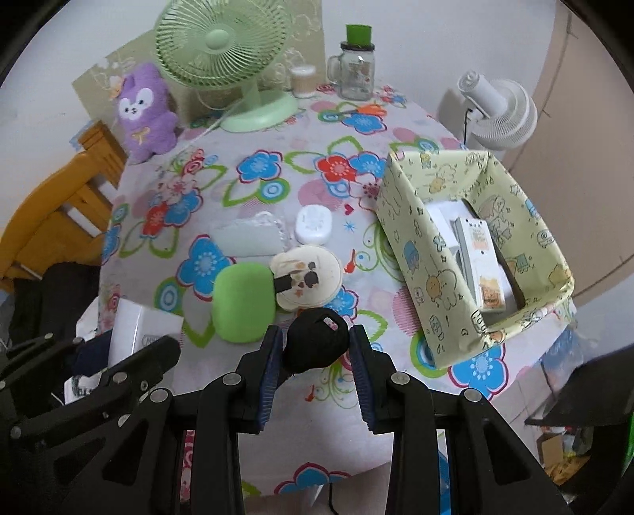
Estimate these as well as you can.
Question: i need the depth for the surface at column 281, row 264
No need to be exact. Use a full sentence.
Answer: The camera is separated from the surface at column 281, row 264 by 27cm.

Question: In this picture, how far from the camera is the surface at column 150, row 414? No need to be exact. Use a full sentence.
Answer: The surface at column 150, row 414 has a depth from the camera of 5cm.

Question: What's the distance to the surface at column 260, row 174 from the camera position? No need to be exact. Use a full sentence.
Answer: The distance from the camera to the surface at column 260, row 174 is 35cm.

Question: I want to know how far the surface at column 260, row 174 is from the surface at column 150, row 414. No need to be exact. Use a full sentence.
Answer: As the crow flies, the surface at column 260, row 174 to the surface at column 150, row 414 is 36cm.

